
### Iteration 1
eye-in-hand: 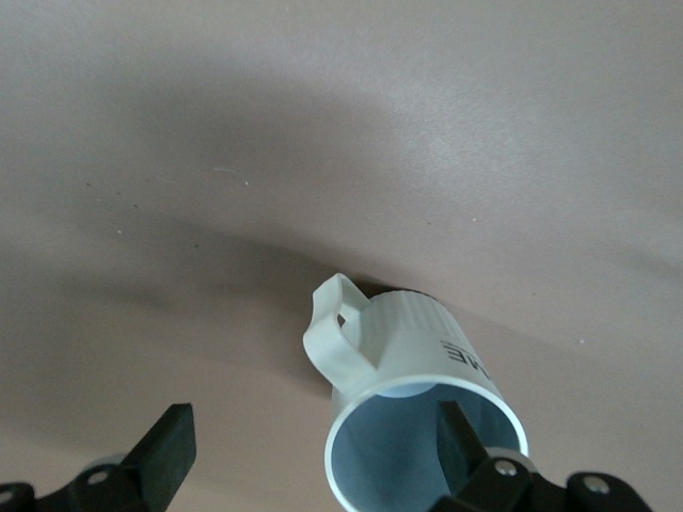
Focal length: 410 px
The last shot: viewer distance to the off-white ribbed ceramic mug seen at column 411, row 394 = 254 mm

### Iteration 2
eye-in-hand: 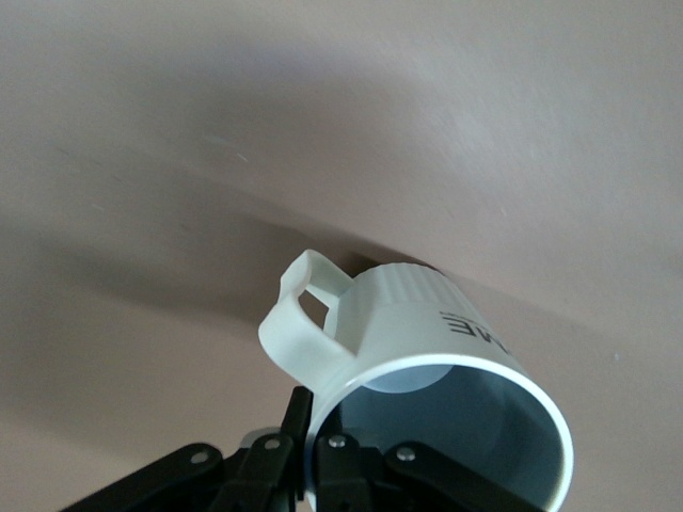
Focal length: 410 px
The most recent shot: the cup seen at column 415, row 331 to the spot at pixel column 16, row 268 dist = 217 mm
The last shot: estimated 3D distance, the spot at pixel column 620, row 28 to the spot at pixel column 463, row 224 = 100 mm
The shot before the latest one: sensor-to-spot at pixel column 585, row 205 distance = 223 mm
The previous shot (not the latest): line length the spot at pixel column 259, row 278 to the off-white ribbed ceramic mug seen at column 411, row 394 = 116 mm
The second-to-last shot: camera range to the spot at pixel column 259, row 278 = 242 mm
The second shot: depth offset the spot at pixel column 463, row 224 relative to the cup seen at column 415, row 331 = 60 mm
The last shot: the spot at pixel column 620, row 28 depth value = 166 mm
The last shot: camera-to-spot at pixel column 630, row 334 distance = 211 mm
